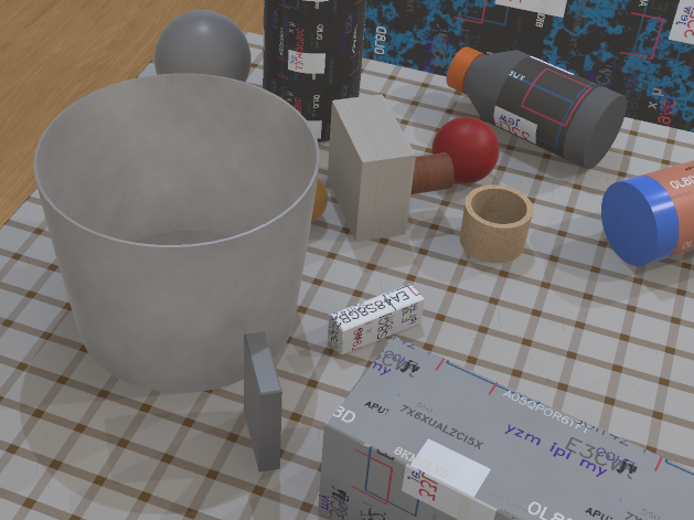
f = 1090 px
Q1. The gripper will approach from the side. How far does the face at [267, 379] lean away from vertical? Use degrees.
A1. 90°

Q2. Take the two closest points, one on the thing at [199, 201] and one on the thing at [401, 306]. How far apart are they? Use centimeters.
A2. 1.9 centimeters

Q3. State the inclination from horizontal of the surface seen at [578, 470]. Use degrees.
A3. 0°

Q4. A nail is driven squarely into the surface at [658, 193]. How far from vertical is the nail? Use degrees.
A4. 13°

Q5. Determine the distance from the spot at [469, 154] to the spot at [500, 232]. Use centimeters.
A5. 6.6 centimeters

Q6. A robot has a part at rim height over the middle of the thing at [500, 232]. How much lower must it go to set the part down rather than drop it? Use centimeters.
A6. 2.2 centimeters

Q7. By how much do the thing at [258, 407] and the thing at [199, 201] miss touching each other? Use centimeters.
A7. 1.5 centimeters

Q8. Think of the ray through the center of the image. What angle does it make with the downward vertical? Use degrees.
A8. 47°

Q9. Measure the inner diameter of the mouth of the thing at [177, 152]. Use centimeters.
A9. 14.0 centimeters

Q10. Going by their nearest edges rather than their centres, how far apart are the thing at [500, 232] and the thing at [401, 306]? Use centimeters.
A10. 6.2 centimeters

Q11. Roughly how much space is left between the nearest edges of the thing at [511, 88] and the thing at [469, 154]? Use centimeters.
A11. 2.5 centimeters

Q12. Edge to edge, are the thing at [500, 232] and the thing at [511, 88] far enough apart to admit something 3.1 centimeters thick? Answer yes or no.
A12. Yes

